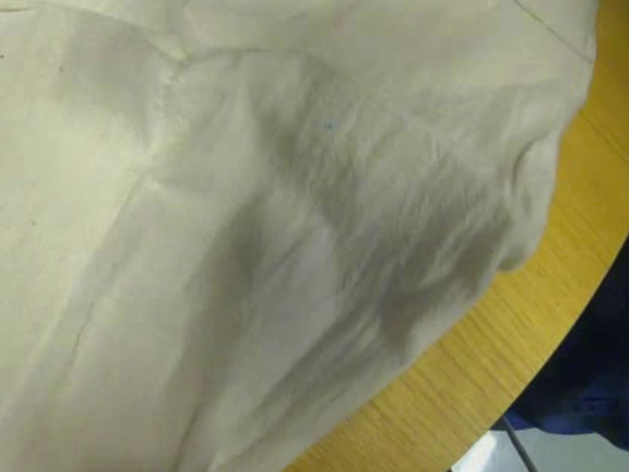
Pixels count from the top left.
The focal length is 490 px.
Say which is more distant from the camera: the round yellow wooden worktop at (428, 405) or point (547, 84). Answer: Point (547, 84)
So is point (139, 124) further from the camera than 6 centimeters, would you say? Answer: Yes
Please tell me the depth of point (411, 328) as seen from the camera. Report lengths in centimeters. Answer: 13.6 centimeters
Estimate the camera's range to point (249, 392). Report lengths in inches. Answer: 5.0 inches
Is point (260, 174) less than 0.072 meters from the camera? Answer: No
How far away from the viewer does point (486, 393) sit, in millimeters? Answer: 141 millimeters
